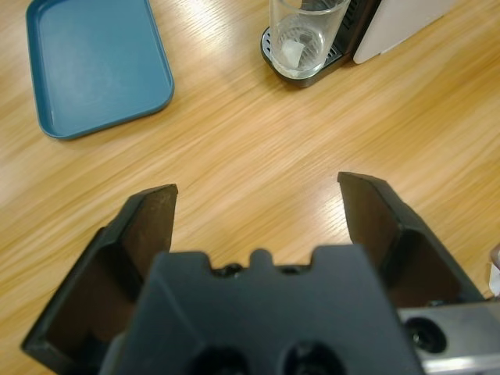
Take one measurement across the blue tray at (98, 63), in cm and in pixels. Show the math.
True size ≈ 17.7 cm
Edge pixels: (30, 73), (164, 52)
Size in the image = √((164 − 30)² + (73 − 52)²) = 136 px
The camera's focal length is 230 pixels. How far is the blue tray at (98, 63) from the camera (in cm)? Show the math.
Depth = focal length × true size ÷ size in the image = 230 × 17.7 ÷ 136 = 29.9 cm
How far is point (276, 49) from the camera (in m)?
0.24
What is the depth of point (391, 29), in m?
0.26
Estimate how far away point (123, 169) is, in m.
0.28
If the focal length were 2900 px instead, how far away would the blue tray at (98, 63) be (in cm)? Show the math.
Depth = focal length × true size ÷ size in the image = 2900 × 17.7 ÷ 136 = 377.4 cm
